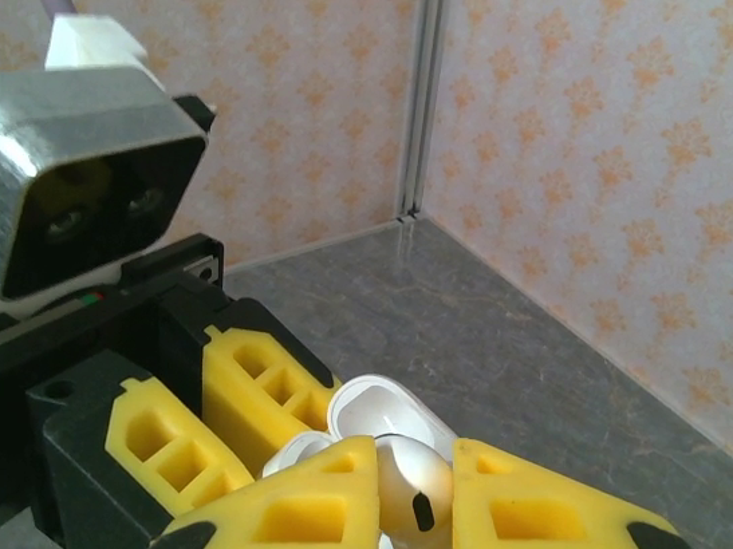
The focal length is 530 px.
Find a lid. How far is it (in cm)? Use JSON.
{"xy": [370, 406], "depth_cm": 13.5}
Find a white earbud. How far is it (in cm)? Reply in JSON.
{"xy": [416, 477], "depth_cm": 8.4}
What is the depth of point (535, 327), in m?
0.724
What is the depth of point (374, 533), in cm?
6.2
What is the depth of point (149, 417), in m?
0.123
